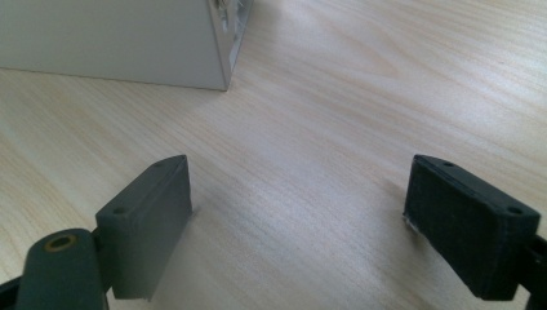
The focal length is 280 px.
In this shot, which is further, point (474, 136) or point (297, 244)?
point (474, 136)

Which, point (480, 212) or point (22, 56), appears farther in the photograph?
point (22, 56)

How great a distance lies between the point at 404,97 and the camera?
12.8 cm

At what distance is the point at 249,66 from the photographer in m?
0.138

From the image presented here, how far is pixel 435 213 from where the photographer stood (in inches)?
3.05

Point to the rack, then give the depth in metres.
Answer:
(194,58), 0.117 metres

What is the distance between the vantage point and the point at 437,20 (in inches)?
6.07

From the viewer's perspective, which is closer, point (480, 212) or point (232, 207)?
point (480, 212)

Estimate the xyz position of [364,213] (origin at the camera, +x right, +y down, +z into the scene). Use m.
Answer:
(0.034, 0.022, 0.103)

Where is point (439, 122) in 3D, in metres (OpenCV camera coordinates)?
(0.073, -0.014, 0.122)

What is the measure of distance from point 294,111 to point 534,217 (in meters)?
0.087

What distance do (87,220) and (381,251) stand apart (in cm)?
10.6

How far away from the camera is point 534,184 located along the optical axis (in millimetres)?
108

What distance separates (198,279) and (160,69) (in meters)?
0.090

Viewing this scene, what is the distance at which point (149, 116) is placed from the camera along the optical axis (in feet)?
0.408

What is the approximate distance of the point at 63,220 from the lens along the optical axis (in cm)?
10.2

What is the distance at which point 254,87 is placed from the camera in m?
0.132
